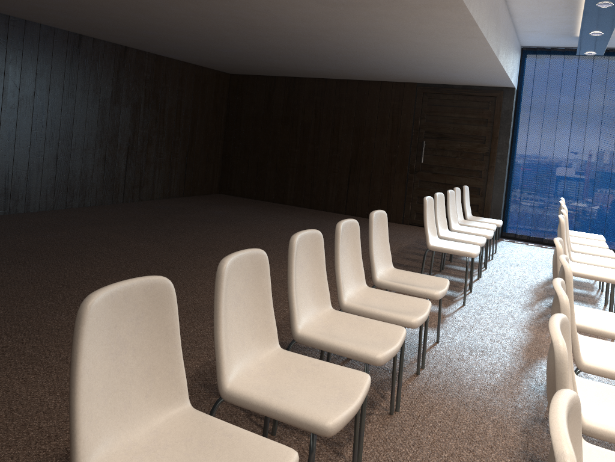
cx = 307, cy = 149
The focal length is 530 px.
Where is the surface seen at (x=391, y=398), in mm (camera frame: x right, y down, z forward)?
(427, 1267, 2683)

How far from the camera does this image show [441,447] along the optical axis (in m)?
2.44

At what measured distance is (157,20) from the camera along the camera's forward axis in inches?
227

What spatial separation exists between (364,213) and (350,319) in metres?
6.82

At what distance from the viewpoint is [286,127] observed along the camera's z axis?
10.1m

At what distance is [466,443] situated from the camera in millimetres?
2497

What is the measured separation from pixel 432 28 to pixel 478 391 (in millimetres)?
3082

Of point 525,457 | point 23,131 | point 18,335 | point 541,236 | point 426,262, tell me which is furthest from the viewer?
point 541,236

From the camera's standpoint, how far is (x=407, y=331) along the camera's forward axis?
3.92 m

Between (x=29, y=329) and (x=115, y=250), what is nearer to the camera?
(x=29, y=329)

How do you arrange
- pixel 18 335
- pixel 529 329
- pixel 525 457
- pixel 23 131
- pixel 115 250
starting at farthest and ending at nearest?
pixel 23 131 > pixel 115 250 > pixel 529 329 > pixel 18 335 > pixel 525 457

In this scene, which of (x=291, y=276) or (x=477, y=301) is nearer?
(x=291, y=276)

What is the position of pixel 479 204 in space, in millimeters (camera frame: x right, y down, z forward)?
(2819, 904, 8623)

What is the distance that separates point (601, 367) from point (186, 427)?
6.13ft

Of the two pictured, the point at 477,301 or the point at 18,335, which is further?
the point at 477,301

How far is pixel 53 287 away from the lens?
409cm

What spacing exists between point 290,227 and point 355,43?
9.97ft

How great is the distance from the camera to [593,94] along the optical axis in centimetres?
812

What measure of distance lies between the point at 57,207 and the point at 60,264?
289 centimetres

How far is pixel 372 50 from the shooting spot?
6291 millimetres

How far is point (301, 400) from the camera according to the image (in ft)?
5.94

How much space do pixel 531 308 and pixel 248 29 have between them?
13.0ft

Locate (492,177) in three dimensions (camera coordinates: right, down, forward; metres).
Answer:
(2.99, 0.45, 8.52)
